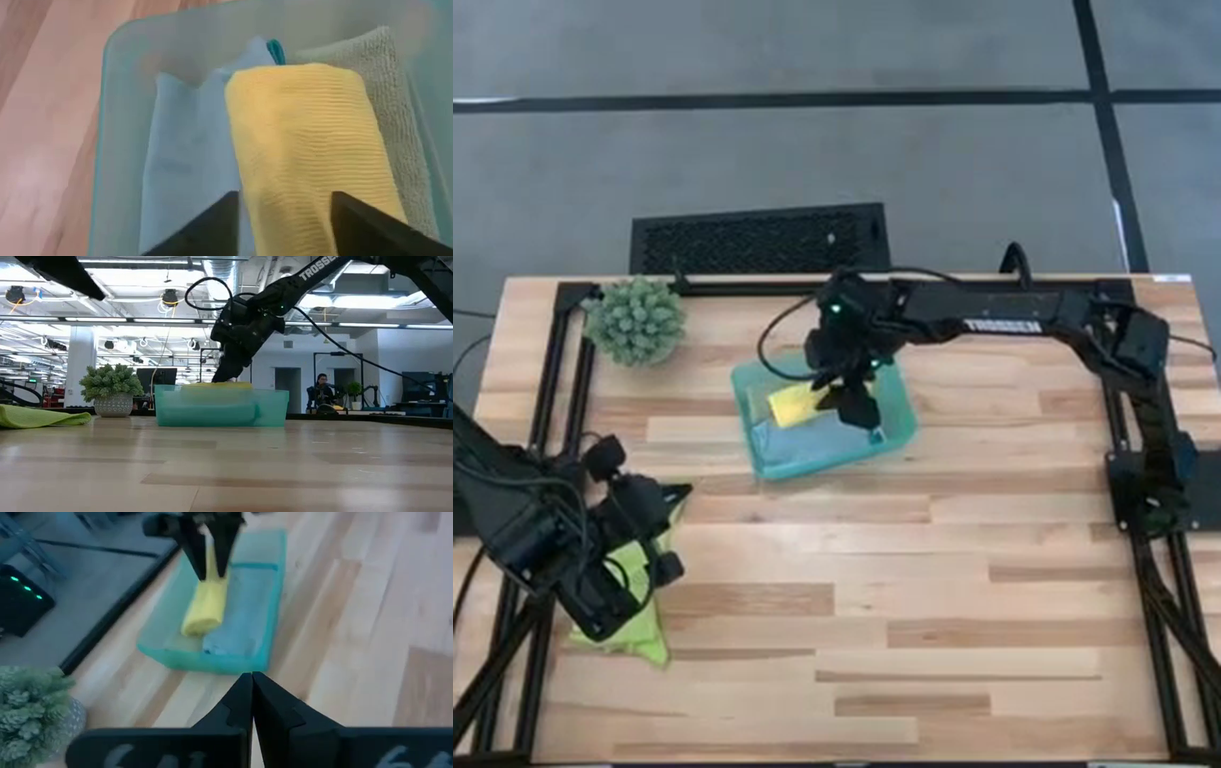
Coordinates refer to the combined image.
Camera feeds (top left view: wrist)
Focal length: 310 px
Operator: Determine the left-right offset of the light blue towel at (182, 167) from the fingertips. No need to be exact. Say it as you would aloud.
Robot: Left five centimetres.
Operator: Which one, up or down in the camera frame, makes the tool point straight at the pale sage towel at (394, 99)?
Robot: Up.
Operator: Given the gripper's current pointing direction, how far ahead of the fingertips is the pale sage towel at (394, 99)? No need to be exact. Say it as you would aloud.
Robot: Seven centimetres.
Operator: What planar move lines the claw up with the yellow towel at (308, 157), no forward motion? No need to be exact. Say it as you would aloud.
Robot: Right one centimetre and up one centimetre.
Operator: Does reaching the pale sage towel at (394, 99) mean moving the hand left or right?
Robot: Right.
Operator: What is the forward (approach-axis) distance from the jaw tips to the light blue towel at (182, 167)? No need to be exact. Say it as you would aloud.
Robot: Six centimetres.
